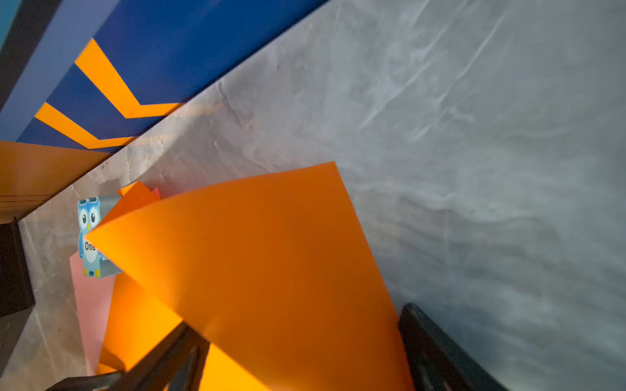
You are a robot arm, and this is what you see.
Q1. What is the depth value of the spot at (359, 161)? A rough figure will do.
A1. 4 in

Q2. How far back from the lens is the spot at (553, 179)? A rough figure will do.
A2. 3 in

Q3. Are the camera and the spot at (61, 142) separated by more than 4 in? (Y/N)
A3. Y

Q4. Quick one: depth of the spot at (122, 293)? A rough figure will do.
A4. 8 in

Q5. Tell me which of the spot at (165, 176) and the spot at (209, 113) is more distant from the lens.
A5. the spot at (165, 176)

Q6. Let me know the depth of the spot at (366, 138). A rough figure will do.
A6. 4 in

